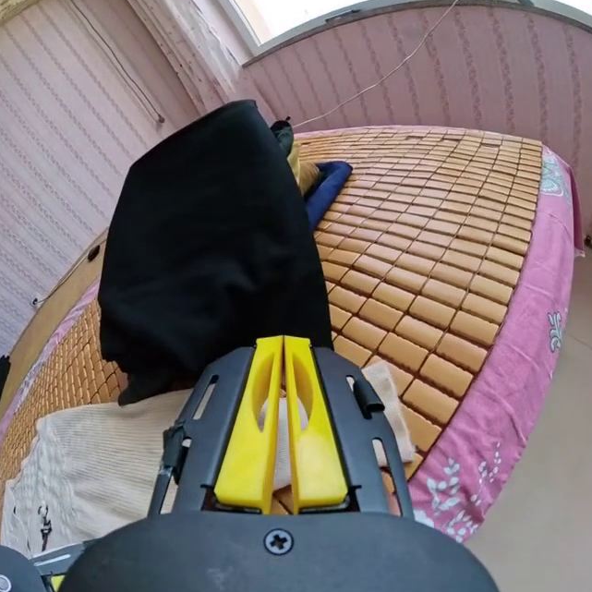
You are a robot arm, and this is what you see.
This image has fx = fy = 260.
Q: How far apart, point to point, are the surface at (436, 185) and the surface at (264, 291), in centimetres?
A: 30.1 centimetres.
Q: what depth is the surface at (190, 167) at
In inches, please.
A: 10.1 inches.
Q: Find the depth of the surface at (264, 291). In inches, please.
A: 8.1 inches.
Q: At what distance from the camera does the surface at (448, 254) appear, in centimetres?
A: 24.0 centimetres.
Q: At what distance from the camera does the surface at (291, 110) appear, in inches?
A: 48.7 inches.
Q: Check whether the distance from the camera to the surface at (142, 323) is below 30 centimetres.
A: Yes.
